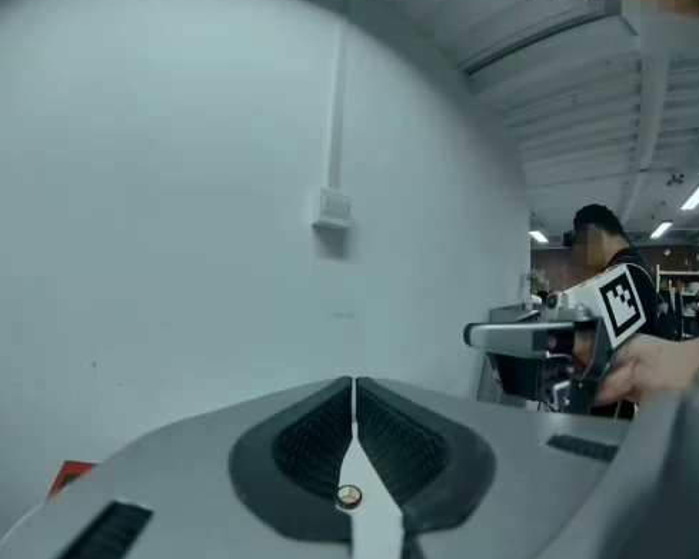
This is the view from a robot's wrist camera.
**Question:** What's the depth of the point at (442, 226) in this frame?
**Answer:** The camera is 798 millimetres from the point at (442, 226).

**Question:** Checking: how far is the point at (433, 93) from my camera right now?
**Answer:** It's about 789 millimetres away.

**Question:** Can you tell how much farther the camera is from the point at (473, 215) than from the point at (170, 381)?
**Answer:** Close to 606 millimetres.

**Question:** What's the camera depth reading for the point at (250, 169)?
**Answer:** Looks like 421 millimetres.

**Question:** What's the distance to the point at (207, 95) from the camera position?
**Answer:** I'd estimate 347 millimetres.

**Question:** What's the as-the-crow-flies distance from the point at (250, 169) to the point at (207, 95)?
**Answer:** Looks like 220 millimetres.

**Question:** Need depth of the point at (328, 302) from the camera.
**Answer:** Roughly 542 millimetres from the viewpoint.

